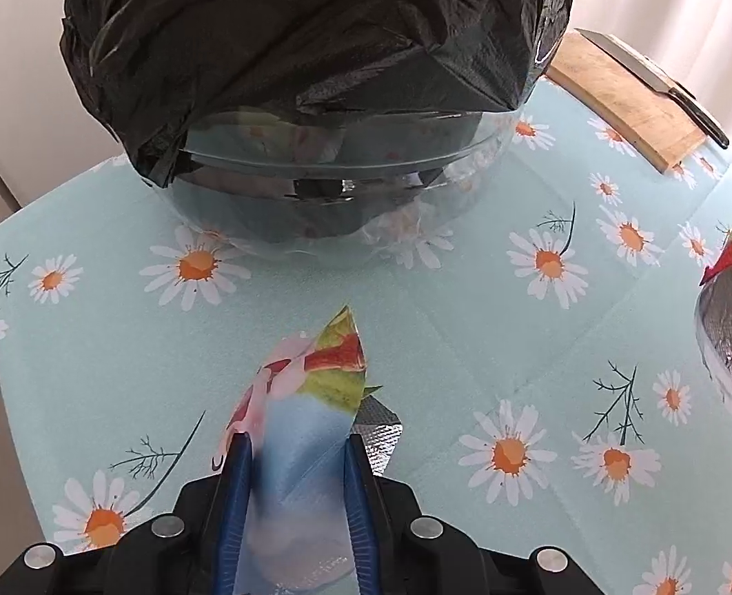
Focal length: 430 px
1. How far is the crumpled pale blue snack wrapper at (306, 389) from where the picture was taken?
11.1 centimeters
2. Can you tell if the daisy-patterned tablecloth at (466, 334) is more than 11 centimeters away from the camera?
yep
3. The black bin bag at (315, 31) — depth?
10.4 centimeters
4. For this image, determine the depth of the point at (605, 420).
21.6 centimeters
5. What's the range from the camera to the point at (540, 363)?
23.0 centimeters
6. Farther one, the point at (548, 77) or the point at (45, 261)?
the point at (548, 77)
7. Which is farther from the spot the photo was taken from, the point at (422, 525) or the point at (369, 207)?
the point at (369, 207)
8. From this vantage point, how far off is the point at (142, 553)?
5.7 centimeters
